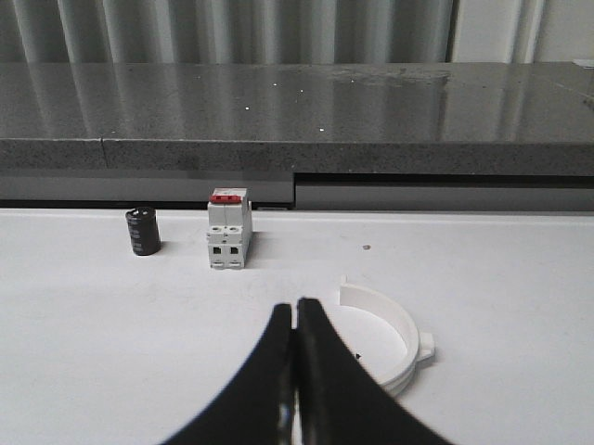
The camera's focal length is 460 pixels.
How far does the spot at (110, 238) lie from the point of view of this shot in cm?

53.2 centimeters

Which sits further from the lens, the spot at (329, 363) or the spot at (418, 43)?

the spot at (418, 43)

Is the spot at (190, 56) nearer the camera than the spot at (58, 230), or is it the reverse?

the spot at (58, 230)

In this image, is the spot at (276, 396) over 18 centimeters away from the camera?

no

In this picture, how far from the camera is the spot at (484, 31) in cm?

99.5 centimeters

